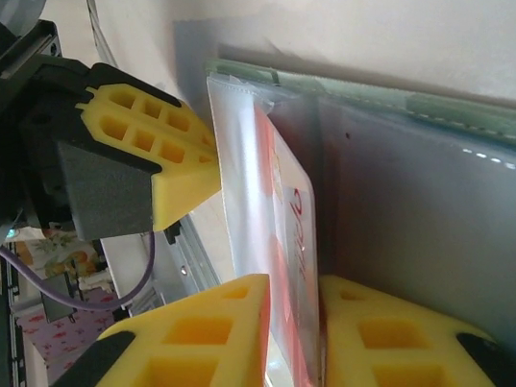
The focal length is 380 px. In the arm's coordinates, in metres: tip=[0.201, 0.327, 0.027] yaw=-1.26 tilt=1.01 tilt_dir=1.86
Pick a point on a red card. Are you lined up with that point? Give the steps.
Red card: at (289, 215)
Where the gripper would land, going straight down: (294, 291)
Error right in the image: about -0.003 m
Error up in the image: about 0.021 m
Image right, in the arm's axes = (cos(yaw), sin(yaw)) = (cos(-1.26), sin(-1.26)) = (0.306, -0.952)
Image up, in the arm's axes = (-sin(yaw), cos(yaw)) = (0.952, 0.306)
Move = error right * image right + error up * image up = -0.003 * (0.306, -0.952) + 0.021 * (0.952, 0.306) = (0.019, 0.009) m
New position = tip + move = (0.201, 0.327) + (0.019, 0.009) = (0.220, 0.336) m
Length of the move = sqrt(0.019^2 + 0.009^2) = 0.021 m
Lined up (within 0.02 m)? 0.021 >= 0.02, so no
